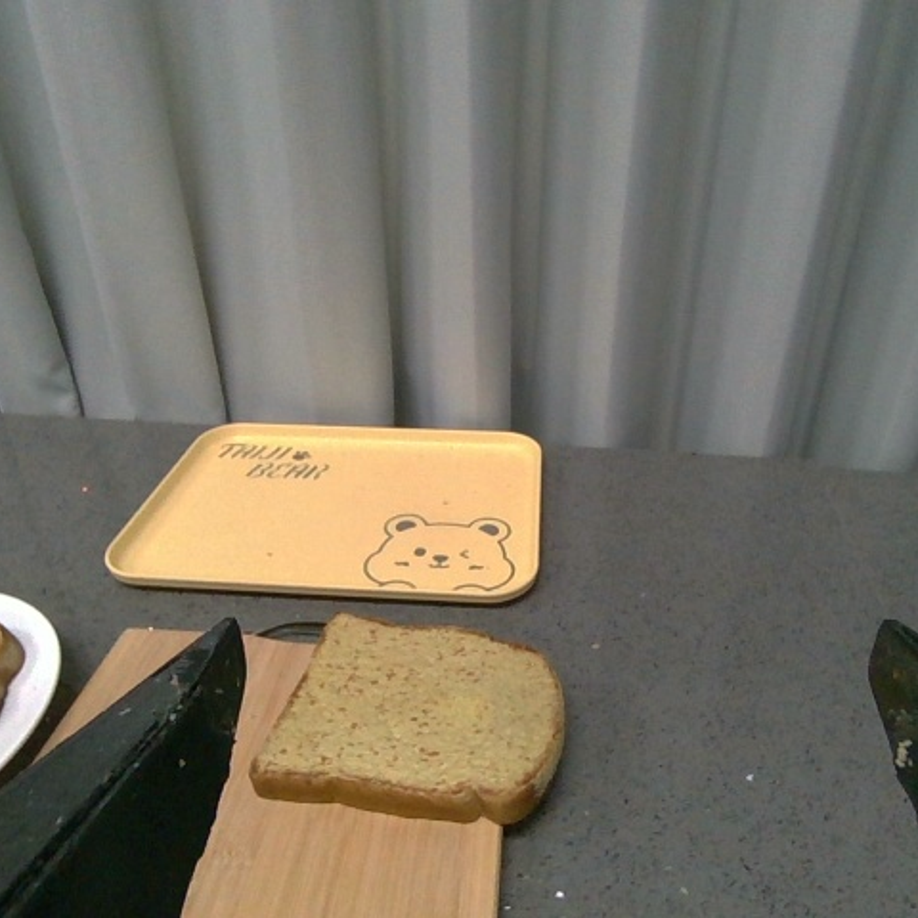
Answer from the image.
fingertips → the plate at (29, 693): 40cm
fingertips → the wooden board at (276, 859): 31cm
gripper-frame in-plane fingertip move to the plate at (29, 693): 25cm to the left; 23cm down
